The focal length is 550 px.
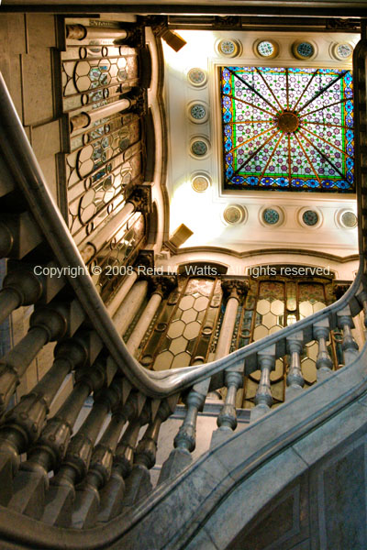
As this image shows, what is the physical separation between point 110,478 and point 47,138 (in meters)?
5.06

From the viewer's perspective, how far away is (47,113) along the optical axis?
6992mm

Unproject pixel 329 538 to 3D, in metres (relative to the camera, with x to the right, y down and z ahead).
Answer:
(0.87, 1.57, 3.28)

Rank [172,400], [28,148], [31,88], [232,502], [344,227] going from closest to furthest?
1. [28,148]
2. [232,502]
3. [172,400]
4. [31,88]
5. [344,227]

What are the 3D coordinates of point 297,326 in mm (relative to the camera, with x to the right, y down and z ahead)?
(937, 425, 4535)

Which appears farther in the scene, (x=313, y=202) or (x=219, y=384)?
(x=313, y=202)

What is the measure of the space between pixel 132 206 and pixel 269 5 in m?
5.85

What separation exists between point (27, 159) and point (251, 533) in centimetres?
222

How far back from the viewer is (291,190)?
13.6 m

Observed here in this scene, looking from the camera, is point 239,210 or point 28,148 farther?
point 239,210

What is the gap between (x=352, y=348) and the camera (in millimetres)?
4336

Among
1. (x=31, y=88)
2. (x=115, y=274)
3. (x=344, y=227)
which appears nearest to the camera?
(x=31, y=88)

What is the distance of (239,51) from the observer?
12.2 m

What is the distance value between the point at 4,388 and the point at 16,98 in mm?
4849

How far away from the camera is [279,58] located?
12.2m

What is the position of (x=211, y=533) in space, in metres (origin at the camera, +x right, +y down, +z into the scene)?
(0.14, 1.29, 2.75)

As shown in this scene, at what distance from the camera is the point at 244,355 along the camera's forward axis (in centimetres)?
426

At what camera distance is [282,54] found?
12125 mm

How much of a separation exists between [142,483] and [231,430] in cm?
67

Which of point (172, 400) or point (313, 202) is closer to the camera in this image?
point (172, 400)

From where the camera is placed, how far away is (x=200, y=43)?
12.0 metres

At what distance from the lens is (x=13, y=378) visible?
92.4 inches

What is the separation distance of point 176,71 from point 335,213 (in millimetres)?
4889
